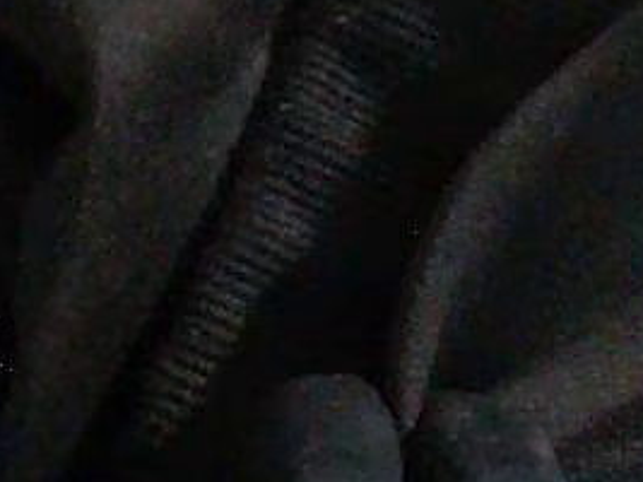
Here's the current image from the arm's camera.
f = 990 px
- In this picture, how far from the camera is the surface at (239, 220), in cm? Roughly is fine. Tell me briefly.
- The depth is 10 cm.
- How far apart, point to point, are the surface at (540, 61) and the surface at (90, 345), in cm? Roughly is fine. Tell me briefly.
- That's roughly 5 cm.
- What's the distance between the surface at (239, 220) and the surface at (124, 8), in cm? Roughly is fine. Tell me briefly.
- Close to 2 cm.
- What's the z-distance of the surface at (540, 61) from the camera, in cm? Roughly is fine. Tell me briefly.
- It's about 10 cm away.
